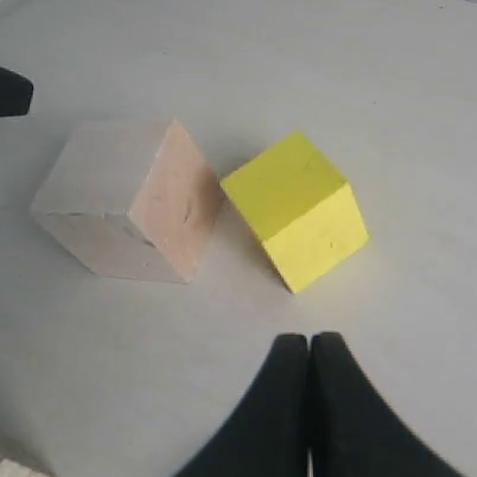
Operator: From the camera's viewpoint, would 'go right of the yellow cube seen at (297, 202)' be a good hint for finding the small wooden cube seen at (128, 198)?
Robot: No.
Operator: If the gripper swept sideways toward the small wooden cube seen at (128, 198), which of its sides, left or right, would the gripper reach first, as seen from the camera?
Robot: Right.
